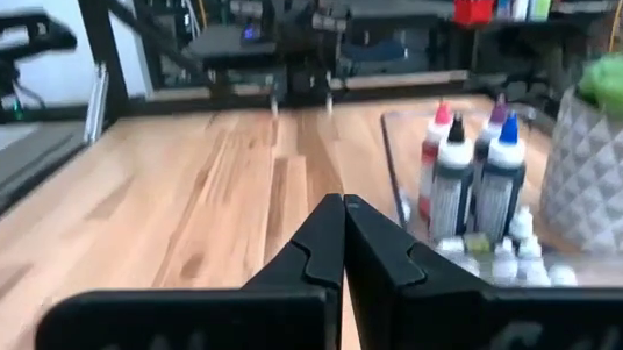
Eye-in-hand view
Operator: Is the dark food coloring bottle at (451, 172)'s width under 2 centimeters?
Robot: No
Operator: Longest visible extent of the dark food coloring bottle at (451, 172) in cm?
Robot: 11.1
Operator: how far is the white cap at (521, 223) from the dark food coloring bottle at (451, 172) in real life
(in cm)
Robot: 7.2
